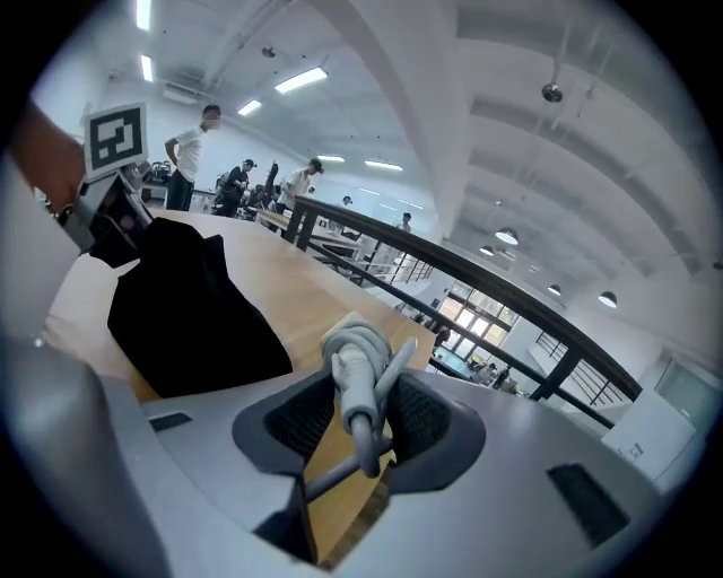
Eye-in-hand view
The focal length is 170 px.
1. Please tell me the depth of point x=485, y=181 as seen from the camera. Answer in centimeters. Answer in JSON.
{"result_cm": 363.9}
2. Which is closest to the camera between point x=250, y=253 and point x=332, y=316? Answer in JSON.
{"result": "point x=332, y=316"}
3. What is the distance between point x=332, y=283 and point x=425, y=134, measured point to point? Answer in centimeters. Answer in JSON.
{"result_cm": 204.4}
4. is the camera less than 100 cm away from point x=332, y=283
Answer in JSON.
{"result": true}
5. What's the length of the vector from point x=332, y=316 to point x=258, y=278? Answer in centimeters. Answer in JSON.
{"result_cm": 21.2}
